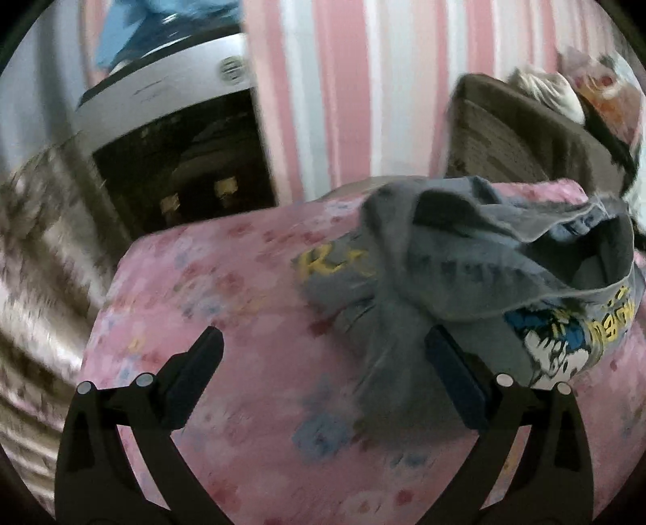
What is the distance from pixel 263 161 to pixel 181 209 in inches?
8.74

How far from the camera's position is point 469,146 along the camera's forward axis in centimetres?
68.7

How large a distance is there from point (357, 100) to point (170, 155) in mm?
548

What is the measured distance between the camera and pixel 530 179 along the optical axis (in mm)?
473

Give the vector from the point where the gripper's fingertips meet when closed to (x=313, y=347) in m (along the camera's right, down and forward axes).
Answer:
(-0.007, 0.037, 0.065)

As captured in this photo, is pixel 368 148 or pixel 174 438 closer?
pixel 174 438

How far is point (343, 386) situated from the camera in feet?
0.554

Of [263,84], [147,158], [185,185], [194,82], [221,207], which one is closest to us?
[194,82]

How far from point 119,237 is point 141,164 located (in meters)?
0.313

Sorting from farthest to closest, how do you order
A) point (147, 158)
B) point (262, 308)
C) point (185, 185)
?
point (185, 185)
point (147, 158)
point (262, 308)

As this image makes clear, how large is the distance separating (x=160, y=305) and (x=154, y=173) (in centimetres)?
28.8

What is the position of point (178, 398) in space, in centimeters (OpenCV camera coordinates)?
(-4.7, 4.5, 6.2)

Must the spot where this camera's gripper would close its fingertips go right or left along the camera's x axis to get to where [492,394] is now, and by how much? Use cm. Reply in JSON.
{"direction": "right", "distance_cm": 5.4}

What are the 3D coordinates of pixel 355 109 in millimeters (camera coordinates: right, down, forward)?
(102, -455, 654)

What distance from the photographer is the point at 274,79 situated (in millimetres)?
553

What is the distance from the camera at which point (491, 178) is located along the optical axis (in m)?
0.632

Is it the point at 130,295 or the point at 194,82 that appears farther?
the point at 194,82

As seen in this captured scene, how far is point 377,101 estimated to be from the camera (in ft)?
2.106

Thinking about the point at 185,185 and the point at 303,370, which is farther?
the point at 185,185

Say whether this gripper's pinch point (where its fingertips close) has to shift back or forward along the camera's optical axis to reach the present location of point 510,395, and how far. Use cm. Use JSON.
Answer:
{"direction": "back", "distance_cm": 7.9}

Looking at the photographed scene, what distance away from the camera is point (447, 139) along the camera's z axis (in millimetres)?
759

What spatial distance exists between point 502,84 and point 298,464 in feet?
3.255

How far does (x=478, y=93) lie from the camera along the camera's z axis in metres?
0.519

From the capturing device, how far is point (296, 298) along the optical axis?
0.233 meters

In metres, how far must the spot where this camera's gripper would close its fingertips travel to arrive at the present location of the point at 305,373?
0.074

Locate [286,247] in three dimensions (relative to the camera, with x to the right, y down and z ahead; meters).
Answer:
(-0.041, -0.014, 0.287)

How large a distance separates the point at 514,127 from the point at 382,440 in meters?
0.740
